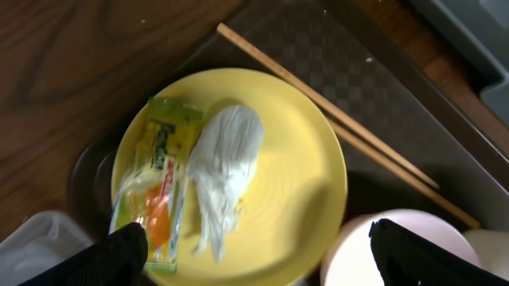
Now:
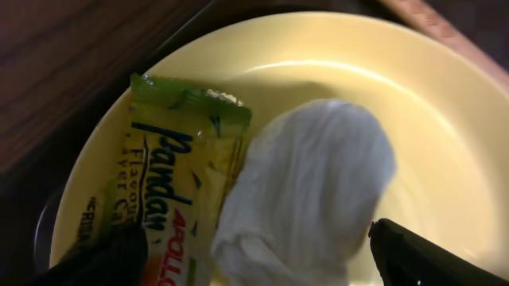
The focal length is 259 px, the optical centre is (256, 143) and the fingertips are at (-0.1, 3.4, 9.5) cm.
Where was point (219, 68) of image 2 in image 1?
[187, 93]
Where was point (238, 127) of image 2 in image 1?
[197, 120]
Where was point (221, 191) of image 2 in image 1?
[189, 148]
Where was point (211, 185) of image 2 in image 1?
[185, 147]
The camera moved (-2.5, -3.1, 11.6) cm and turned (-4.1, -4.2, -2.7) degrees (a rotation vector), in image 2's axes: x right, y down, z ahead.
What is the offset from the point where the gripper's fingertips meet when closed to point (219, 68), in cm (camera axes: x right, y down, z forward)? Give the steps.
Match in image 1: (187, 93)
Lens distortion: small, but the point shifts too little to triangulate reliably
Estimated depth ≈ 9.3 cm
Right of the camera = (x - centre x) · depth / focal length = (219 - 256) · 9.3 / 259 = -1.3 cm
Down from the camera = (y - centre y) · depth / focal length = (68 - 143) · 9.3 / 259 = -2.7 cm
From the fingertips = (right, down, depth) - fingertips = (-1.3, -2.7, 9.3) - (-0.1, 3.4, 9.5) = (-1.2, -6.1, -0.2) cm
Between the fingers? no
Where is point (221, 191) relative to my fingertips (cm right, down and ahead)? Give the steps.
Match in image 1: (189, 148)
Lens distortion: small
Corrected for the turn = (189, 148) rotated by (4.1, 4.2, 2.7) degrees = (209, 127)
Disparity in y = 127 - 191 = -64 px
Pixels from centre = 127 - 143 = -16 px
Depth = (focal length · move down - pixels from centre · move ahead) / disparity = (259 · (-3.1) - (-16) · 11.6) / (-64) = (-802.9 - (-185.6)) / (-64) = -617.3 / (-64) = 9.6 cm
Right of the camera = (x - centre x) · depth / focal length = (221 - 256) · 9.6 / 259 = -1.3 cm
Down from the camera = (y - centre y) · depth / focal length = (191 - 143) · 9.6 / 259 = 1.8 cm
From the fingertips = (right, down, depth) - fingertips = (-1.3, 1.8, 9.6) - (-0.1, 3.4, 9.5) = (-1.2, -1.6, 0.1) cm
Between the fingers? maybe
